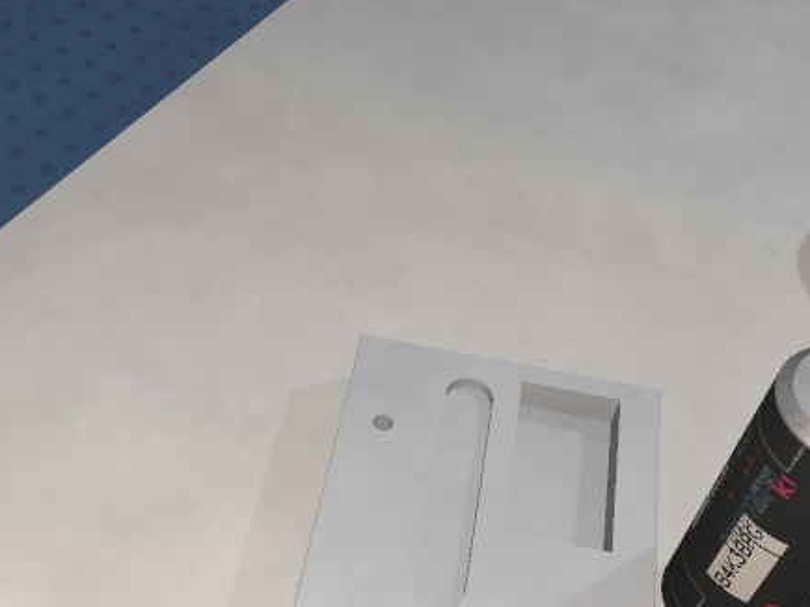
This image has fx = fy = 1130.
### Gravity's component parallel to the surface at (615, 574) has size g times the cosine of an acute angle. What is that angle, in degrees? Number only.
90

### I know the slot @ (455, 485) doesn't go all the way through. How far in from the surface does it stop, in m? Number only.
0.005

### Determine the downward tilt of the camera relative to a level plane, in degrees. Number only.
46

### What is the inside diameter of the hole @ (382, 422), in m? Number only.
0.008

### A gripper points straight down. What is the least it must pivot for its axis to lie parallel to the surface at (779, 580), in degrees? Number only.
0

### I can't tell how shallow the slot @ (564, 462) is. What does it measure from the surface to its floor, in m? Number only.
0.016

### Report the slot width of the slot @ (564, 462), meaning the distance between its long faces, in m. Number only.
0.043

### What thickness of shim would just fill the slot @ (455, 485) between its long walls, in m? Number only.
0.020

